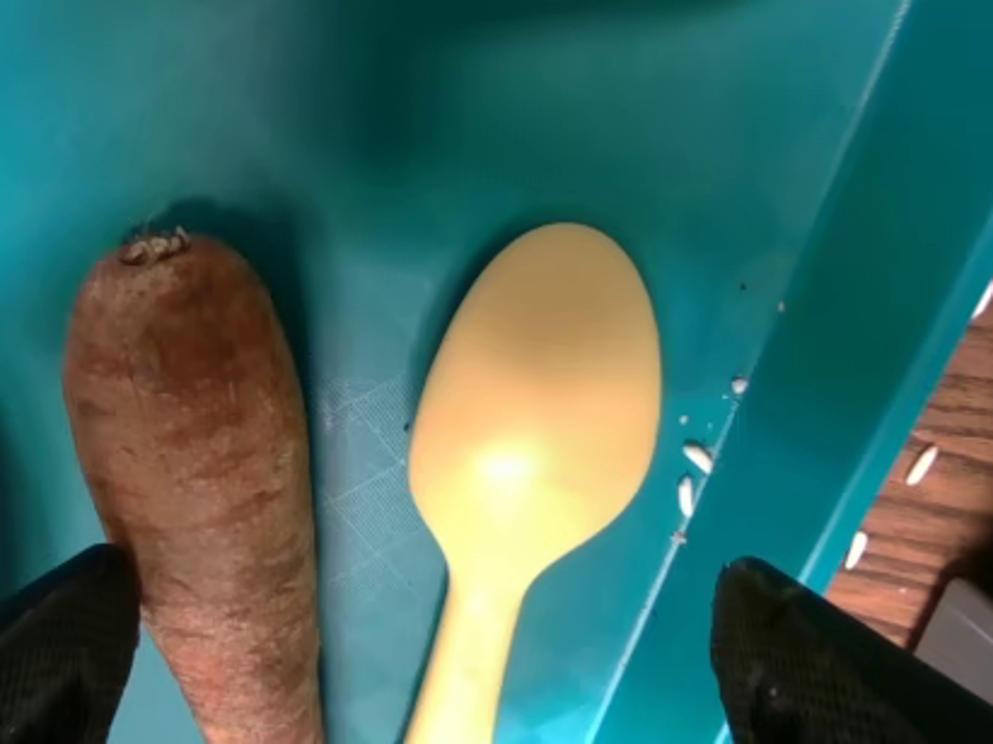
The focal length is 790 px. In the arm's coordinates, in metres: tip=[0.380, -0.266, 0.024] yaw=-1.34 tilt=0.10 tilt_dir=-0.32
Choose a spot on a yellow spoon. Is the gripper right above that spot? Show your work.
Yellow spoon: at (539, 402)
Where the gripper would land: (415, 505)
Error right in the picture ≈ 0.016 m
Error up in the picture ≈ 0.018 m
Picture right, in the arm's axes = (cos(yaw), sin(yaw)) = (cos(-1.34), sin(-1.34)) = (0.229, -0.973)
Picture up, in the arm's axes = (-sin(yaw), cos(yaw)) = (0.973, 0.229)
Move = error right × picture right + error up × picture up = 0.016 × (0.229, -0.973) + 0.018 × (0.973, 0.229) = (0.021, -0.011) m
New position = tip + move = (0.380, -0.266) + (0.021, -0.011) = (0.401, -0.277) m
Distance to move = √(0.021² + (-0.011)²) = 0.024 m
Lined up (within 0.02 m)? 0.024 ≥ 0.02, so no
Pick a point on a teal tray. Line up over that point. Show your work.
Teal tray: at (353, 68)
Where the gripper would land: (415, 505)
Error right in the picture ≈ -0.007 m
Error up in the picture ≈ 0.059 m
Picture right, in the arm's axes = (cos(yaw), sin(yaw)) = (cos(-1.34), sin(-1.34)) = (0.229, -0.973)
Picture up, in the arm's axes = (-sin(yaw), cos(yaw)) = (0.973, 0.229)
Move = error right × picture right + error up × picture up = -0.007 × (0.229, -0.973) + 0.059 × (0.973, 0.229) = (0.056, 0.020) m
New position = tip + move = (0.380, -0.266) + (0.056, 0.020) = (0.436, -0.246) m
Distance to move = √(0.056² + 0.020²) = 0.059 m
Lined up to begin with (within 0.02 m)? 0.059 ≥ 0.02, so no
